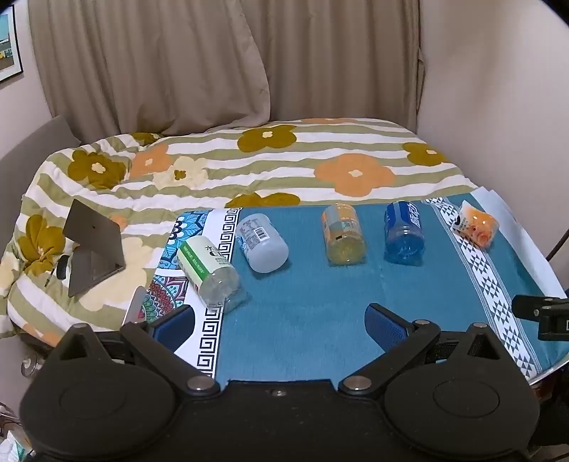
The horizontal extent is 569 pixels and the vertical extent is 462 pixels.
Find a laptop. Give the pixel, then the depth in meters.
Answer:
[92,245], 0.607 meters

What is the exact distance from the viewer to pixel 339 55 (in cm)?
112.4

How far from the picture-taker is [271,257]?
0.37 meters

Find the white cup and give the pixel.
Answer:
(262, 242)

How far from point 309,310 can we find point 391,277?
0.13 meters

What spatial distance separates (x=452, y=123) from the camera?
0.98 metres

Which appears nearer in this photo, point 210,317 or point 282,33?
point 210,317

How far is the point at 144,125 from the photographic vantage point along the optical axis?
1.33 m

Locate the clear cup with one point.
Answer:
(210, 272)

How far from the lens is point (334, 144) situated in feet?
3.39

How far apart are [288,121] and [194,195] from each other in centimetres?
81.4

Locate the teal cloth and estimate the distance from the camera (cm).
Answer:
(302,320), 33.7 cm

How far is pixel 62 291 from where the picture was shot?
2.054 feet

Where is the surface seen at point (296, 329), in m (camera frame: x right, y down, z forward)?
(0.022, 0.106, 0.327)

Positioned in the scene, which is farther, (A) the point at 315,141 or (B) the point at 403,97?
(B) the point at 403,97

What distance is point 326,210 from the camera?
1.340 feet

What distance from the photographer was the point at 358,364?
0.939 ft

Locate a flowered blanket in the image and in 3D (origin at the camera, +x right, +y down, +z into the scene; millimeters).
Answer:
(285,160), at (20, -331, 981)

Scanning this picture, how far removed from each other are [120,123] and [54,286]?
1095 mm

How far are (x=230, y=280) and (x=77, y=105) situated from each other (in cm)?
163.0

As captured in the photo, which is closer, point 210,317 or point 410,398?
point 410,398

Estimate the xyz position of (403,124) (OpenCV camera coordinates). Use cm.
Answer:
(74.0, -73.3, 134.8)
